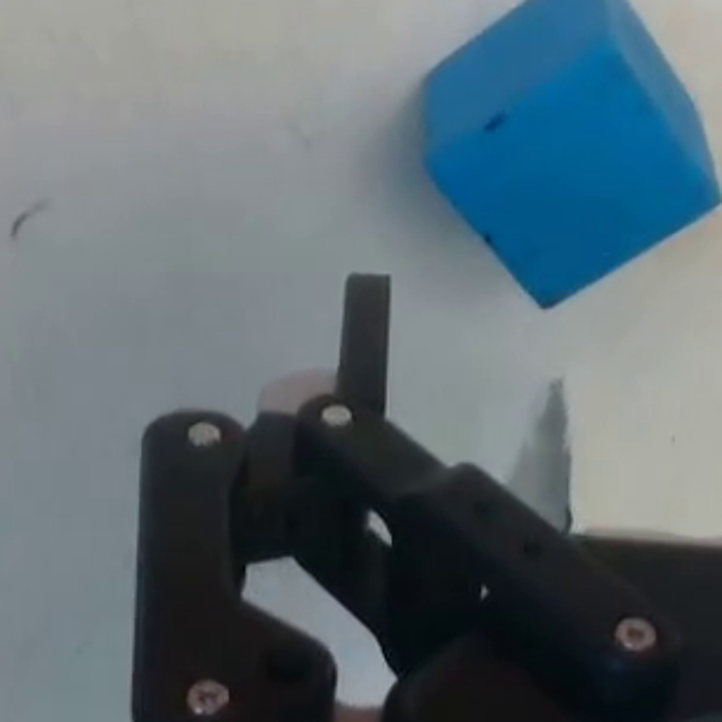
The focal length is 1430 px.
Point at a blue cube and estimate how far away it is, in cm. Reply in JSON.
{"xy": [572, 126], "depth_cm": 31.2}
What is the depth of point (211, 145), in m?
0.371
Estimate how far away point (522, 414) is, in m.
0.425
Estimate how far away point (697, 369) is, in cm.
41.4
